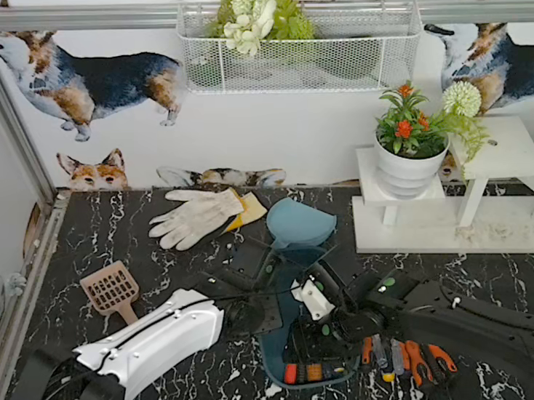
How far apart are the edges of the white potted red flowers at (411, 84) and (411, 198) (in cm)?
20.3
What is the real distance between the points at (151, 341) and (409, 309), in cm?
28.7
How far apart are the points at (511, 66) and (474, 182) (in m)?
0.243
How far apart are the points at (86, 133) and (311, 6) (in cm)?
54.5
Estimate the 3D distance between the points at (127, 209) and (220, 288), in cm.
61.7
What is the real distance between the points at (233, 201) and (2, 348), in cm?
53.7
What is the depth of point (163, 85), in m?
1.069
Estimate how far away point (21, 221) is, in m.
1.196
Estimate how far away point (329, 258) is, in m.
0.713
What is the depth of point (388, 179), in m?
0.963
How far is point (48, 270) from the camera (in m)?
1.110
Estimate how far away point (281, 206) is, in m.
1.200
